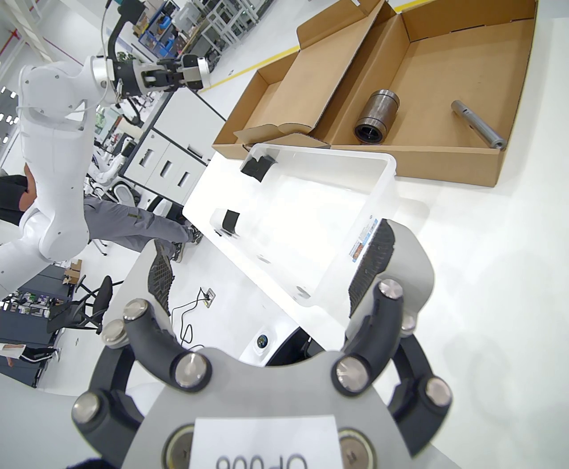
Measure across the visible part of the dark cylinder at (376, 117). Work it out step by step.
Actual size: about 5.6 cm
Edges: (362, 110), (392, 125)
Size in the image = sqrt((392 - 362)^2 + (125 - 110)^2) = 34 px
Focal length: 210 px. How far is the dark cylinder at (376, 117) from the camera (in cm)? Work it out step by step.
Depth = focal length * actual size / size in the image = 210 * 5.6 / 34 = 34.6 cm
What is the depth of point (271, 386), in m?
0.054
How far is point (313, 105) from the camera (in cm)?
40.6
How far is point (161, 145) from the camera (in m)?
1.407
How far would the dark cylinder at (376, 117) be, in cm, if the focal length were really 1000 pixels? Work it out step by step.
Depth = focal length * actual size / size in the image = 1000 * 5.6 / 34 = 164.7 cm
